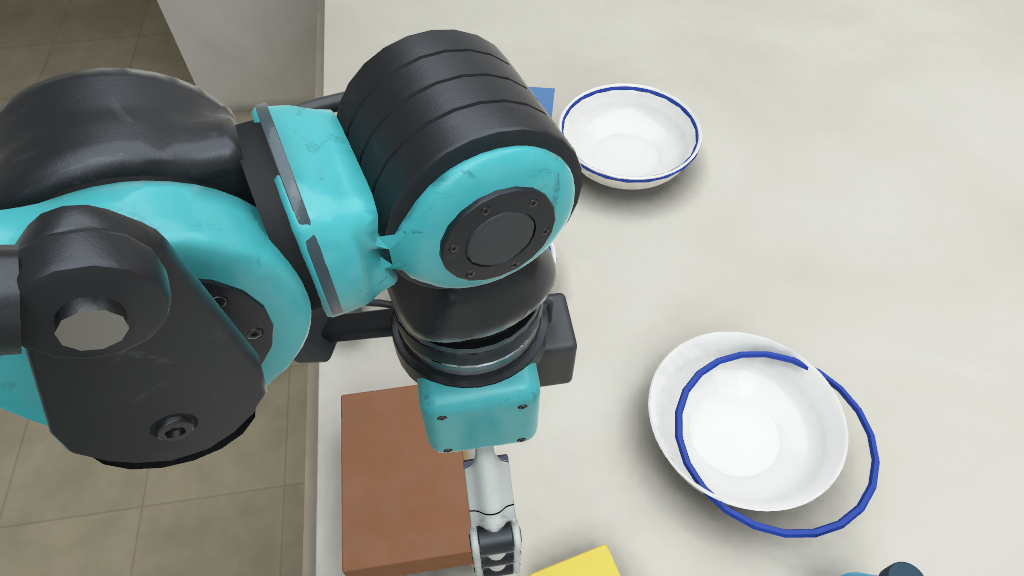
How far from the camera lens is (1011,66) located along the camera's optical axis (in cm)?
115.0

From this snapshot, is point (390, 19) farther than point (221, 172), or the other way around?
point (390, 19)

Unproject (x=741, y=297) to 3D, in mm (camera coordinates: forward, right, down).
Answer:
(873, 293, 12)

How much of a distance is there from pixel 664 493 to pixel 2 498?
1623mm

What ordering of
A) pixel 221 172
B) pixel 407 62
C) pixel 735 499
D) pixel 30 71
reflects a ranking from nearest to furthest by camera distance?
pixel 221 172
pixel 407 62
pixel 735 499
pixel 30 71

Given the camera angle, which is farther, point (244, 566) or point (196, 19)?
point (196, 19)

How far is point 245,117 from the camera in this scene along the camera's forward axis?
2379mm

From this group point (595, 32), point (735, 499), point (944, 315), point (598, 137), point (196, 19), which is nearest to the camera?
point (735, 499)

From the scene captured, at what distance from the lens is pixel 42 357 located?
137mm

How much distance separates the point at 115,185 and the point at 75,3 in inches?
131.55

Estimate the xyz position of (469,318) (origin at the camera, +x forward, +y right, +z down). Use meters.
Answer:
(0.247, -0.015, 0.011)

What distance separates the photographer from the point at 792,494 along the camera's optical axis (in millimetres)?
694

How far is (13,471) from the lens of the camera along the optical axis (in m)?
1.626

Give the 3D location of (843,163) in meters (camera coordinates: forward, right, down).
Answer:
(1.015, 0.493, -0.185)

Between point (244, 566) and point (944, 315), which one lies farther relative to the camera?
point (244, 566)

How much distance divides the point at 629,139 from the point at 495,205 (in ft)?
2.909

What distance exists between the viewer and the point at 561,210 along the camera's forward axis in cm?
21.6

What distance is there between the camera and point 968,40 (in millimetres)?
1195

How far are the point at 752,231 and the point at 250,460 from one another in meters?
1.285

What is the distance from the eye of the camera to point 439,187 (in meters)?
0.189

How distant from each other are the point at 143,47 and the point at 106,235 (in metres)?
2.990

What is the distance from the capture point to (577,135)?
1.027 metres

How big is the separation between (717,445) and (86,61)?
278.2 centimetres
